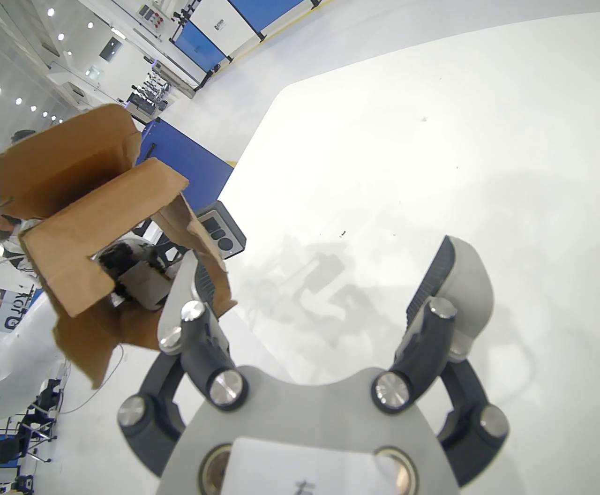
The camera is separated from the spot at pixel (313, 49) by 231 centimetres.
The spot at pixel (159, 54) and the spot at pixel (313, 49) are 385 centimetres apart.
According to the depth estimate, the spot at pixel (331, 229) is 35 centimetres from the camera.
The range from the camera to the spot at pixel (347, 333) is 27 centimetres.
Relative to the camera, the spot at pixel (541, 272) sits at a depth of 19 centimetres.
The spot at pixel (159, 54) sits 410 centimetres from the camera.
